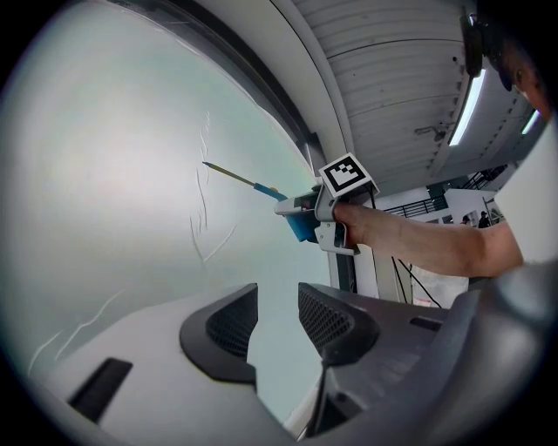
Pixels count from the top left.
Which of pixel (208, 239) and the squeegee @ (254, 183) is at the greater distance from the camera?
squeegee @ (254, 183)
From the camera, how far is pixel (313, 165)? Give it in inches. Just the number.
41
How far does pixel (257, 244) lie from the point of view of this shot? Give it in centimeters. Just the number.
29
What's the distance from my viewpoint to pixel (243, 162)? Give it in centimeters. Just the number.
31
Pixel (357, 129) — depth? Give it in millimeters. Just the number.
1328
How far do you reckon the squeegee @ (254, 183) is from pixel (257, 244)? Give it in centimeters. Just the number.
15
